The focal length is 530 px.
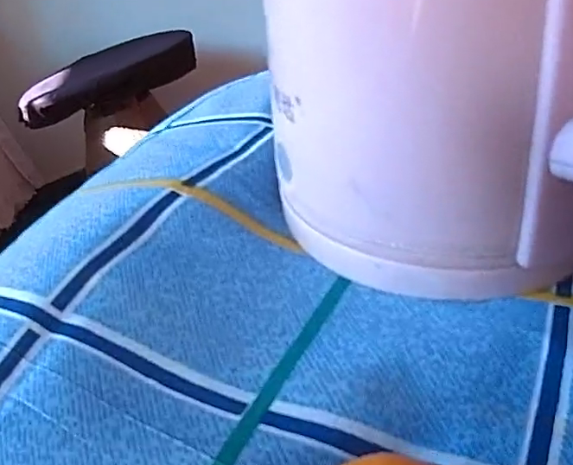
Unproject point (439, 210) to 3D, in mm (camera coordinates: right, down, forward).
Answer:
(46, -8, 157)

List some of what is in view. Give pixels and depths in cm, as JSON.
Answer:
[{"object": "pink kettle", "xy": [457, 45], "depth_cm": 12.8}]

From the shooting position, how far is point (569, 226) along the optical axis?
155mm

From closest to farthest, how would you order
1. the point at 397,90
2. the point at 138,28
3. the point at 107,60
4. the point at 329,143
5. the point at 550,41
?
the point at 550,41 → the point at 397,90 → the point at 329,143 → the point at 107,60 → the point at 138,28

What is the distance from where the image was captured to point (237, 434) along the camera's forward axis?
0.434ft

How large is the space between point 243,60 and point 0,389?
85.76 inches

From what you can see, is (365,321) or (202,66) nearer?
(365,321)

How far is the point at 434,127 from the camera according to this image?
0.143 m

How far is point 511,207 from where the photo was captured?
0.150 m

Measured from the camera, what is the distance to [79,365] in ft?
0.484

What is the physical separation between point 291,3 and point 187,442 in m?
0.127

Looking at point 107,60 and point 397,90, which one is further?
point 107,60

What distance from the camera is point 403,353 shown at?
0.153 m

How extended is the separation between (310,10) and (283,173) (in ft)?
0.231

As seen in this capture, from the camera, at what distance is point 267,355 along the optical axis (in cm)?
15.8

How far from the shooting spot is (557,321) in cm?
15.5

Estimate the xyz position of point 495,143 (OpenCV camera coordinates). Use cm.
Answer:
(5.7, -2.7, 14.0)

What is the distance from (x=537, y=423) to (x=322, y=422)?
0.196ft
